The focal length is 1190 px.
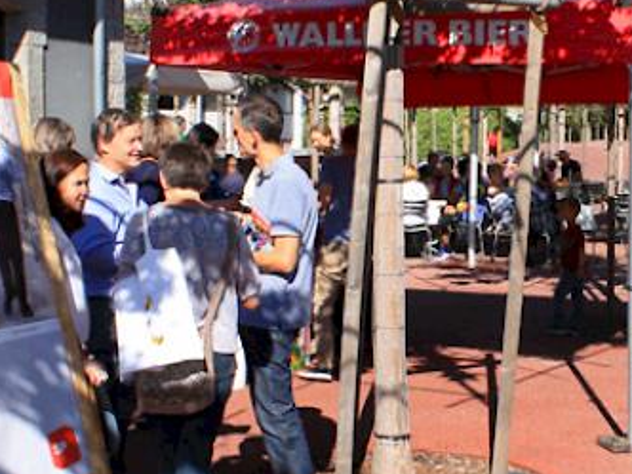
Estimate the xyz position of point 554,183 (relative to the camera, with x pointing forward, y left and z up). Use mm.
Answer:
(15833, -3199, 713)

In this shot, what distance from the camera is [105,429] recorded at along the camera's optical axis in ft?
16.8

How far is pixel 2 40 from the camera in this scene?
11791mm

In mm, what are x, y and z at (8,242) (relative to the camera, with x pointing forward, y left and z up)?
(4395, 1119, -20)

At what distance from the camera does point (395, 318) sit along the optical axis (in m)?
5.52

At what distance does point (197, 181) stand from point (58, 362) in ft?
2.78

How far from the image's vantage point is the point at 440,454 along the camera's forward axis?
6401 mm

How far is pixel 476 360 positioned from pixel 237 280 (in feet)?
15.8

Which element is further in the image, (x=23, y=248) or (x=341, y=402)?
(x=341, y=402)

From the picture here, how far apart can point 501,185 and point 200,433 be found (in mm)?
13642

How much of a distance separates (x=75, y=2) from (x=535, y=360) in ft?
19.9

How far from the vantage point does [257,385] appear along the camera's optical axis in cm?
490

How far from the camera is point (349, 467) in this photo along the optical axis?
5.24 meters

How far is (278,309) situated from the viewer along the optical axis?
484 centimetres

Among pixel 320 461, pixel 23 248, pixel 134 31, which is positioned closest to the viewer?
pixel 23 248

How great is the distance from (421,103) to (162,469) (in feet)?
22.4

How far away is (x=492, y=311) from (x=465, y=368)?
9.50 ft

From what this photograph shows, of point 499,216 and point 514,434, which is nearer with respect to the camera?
point 514,434

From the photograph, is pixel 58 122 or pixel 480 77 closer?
pixel 58 122

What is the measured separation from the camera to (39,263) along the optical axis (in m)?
4.47

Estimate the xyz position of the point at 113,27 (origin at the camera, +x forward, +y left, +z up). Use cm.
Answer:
(1241, 210, 217)

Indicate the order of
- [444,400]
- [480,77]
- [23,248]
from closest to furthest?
[23,248] → [444,400] → [480,77]

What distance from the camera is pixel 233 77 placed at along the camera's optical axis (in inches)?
704
